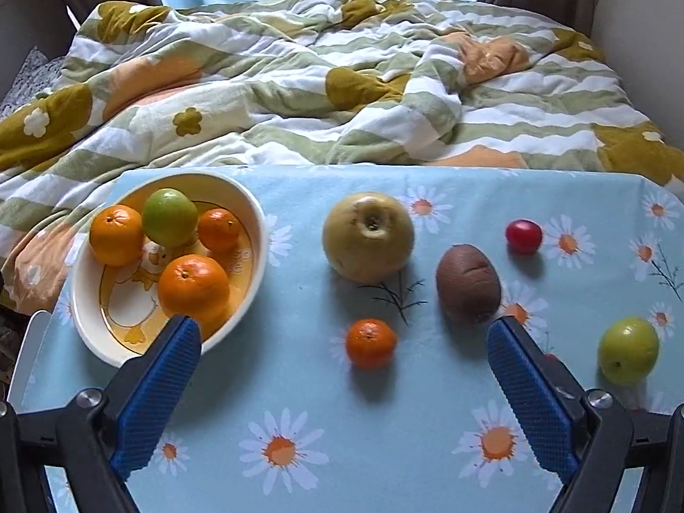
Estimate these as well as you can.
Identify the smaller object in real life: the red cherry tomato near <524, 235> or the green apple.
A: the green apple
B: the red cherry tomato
B
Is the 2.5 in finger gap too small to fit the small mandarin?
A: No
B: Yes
A
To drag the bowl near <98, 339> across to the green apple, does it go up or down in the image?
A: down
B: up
B
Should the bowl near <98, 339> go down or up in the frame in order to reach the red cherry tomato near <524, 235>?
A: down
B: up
B
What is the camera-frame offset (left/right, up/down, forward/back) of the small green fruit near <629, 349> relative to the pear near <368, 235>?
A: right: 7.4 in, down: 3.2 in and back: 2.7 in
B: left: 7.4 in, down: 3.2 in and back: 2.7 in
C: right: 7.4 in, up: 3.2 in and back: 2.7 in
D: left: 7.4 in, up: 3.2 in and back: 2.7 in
A
